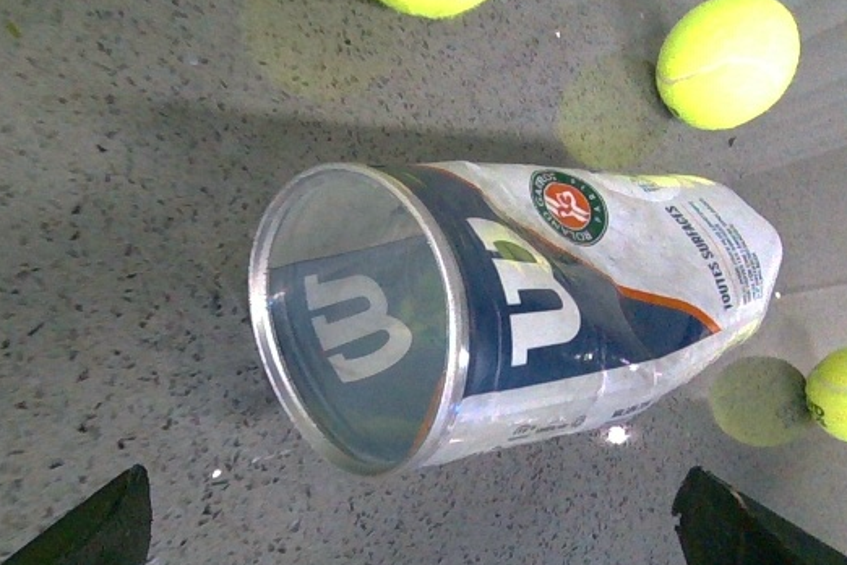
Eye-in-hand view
- Approach-axis distance from fingertips to the can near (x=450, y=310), please. Report lengths in metres. Roughly is fine.
- 0.04 m
- In the end effector's frame, where vertically is the yellow ball near (x=727, y=65) compared with the gripper's line of pointing in metres? Roughly is fine.
- 0.04 m up
- what's the forward distance to the yellow ball near (x=727, y=65) from the fingertips along the gripper's pointing direction
Report lengths in metres. Roughly is fine.
- 0.28 m
- The can sideways from the fingers: how far in metres? Roughly is fine.
- 0.01 m right
- Should the end effector go left or right so it's aligned with the yellow ball near (x=727, y=65)?
- right
- To aim the TCP right at the can, is that up or down in the image?
- up
